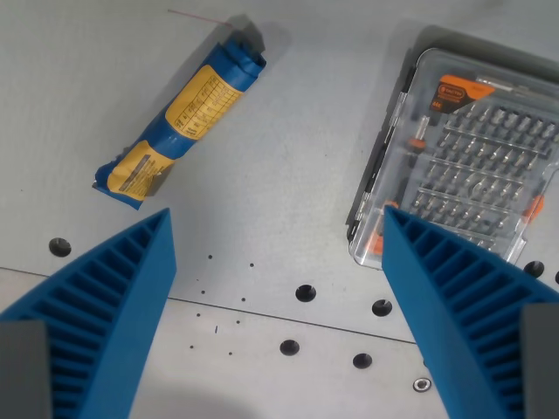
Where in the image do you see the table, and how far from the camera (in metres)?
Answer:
(288, 157), 0.415 m
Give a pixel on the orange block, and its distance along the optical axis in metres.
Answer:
Can't see any orange block.
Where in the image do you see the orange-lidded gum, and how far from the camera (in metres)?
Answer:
Not visible.
